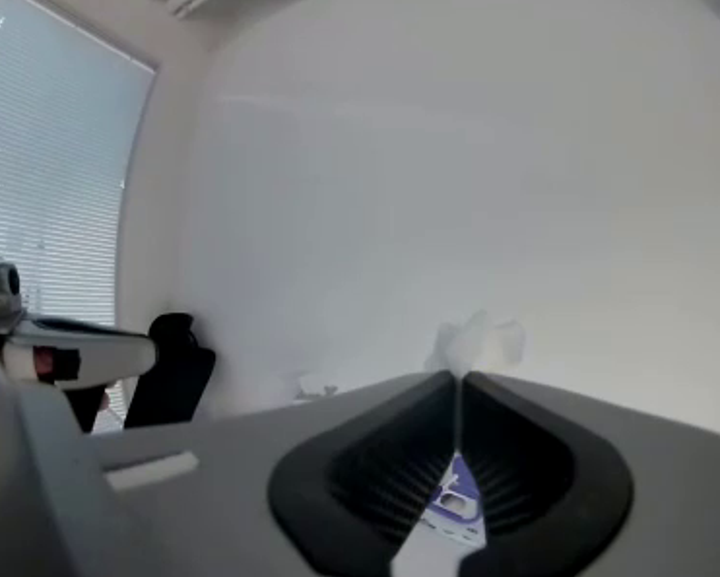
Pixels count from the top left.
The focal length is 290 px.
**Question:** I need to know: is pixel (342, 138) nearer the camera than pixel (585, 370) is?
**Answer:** Nope.

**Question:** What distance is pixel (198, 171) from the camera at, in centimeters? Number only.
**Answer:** 143.5

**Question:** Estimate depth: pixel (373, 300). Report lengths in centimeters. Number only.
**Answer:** 91.7

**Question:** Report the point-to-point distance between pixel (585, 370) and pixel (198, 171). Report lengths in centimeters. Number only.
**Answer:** 181.0

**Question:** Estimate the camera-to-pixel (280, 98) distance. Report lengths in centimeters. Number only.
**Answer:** 115.2

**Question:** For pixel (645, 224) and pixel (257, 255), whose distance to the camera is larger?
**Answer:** pixel (257, 255)

